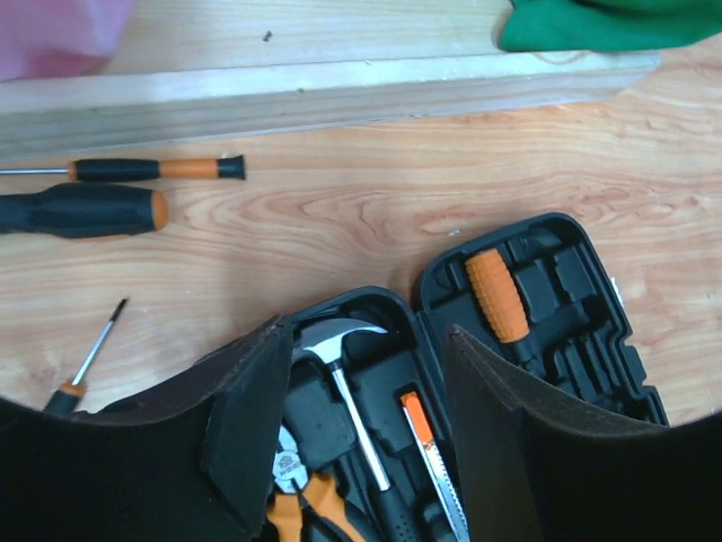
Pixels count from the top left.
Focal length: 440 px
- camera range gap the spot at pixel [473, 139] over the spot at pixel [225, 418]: 253 mm
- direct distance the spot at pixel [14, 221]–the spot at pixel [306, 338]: 158 mm
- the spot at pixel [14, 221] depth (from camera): 216 mm
